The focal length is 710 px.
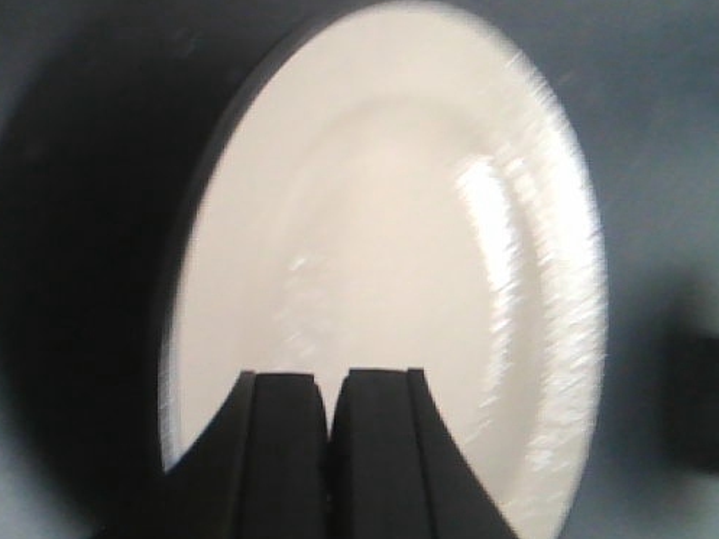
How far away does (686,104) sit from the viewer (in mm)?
542

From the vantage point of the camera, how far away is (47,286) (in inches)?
7.51

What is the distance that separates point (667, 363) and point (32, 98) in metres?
0.449

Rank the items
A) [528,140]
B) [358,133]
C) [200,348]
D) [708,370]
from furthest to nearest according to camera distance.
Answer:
[708,370] > [528,140] > [358,133] > [200,348]

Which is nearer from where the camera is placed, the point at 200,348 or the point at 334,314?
the point at 200,348

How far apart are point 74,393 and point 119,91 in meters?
0.086

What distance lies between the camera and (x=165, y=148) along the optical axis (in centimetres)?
21.6

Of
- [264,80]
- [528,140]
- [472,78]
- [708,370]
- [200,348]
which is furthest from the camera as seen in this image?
[708,370]

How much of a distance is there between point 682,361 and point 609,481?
128 millimetres

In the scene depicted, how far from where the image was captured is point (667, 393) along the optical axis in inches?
19.89

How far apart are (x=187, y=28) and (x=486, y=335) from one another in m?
0.164

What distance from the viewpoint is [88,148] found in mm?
198

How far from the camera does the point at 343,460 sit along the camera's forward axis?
89mm

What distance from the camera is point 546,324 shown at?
307mm

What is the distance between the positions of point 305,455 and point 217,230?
0.102 m

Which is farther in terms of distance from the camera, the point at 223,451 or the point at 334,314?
the point at 334,314

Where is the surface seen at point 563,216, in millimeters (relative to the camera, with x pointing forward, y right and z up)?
(306, 86, 23)

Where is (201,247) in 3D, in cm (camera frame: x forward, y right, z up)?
(17.7, -3.9, 0.5)

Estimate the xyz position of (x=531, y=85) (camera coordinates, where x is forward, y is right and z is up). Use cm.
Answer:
(28.1, 6.7, 7.2)

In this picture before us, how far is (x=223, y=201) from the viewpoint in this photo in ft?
0.597

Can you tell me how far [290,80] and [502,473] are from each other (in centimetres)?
17.7

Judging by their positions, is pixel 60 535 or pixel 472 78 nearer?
pixel 60 535

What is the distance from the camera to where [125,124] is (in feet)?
0.673
